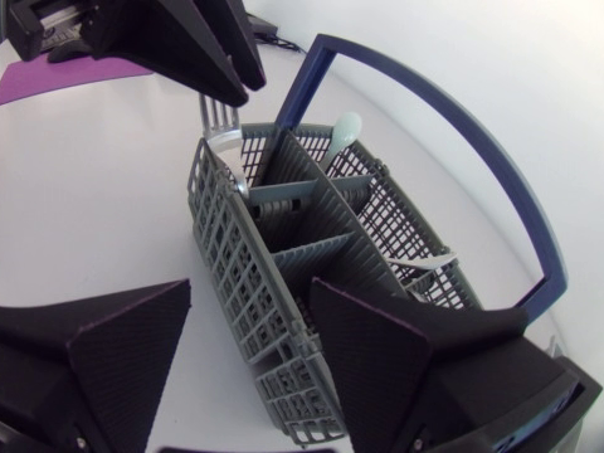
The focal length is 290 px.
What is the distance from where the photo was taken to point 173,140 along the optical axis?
13.68 inches

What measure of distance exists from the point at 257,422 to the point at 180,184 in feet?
0.86

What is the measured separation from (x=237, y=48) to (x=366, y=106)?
0.65 metres

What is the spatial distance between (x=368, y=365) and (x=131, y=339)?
6.2cm

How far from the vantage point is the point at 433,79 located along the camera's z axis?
0.59 m

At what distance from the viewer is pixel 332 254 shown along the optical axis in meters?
0.20

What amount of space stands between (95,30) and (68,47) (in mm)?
591

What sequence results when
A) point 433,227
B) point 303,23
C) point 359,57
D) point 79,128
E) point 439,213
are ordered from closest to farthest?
1. point 359,57
2. point 79,128
3. point 433,227
4. point 439,213
5. point 303,23

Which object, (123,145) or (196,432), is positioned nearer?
(196,432)

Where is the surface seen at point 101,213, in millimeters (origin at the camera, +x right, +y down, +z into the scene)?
(-203, -12, 240)

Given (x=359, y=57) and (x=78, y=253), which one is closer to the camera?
(x=359, y=57)

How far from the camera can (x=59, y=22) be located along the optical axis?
0.06 metres

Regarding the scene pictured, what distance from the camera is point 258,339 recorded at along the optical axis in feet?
0.58

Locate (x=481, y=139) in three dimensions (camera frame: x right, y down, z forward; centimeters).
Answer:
(8.3, -3.7, 10.7)

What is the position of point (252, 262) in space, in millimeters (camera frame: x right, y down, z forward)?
(-28, 21, 162)

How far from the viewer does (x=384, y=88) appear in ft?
2.30

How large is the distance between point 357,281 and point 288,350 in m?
0.07

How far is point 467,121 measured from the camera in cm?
11.0

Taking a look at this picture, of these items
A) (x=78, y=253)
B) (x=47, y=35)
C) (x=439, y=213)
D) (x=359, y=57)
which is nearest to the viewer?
(x=47, y=35)

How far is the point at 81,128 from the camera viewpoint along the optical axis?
0.969 feet

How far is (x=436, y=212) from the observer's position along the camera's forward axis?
0.49 metres

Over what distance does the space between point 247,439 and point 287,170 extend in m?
0.23
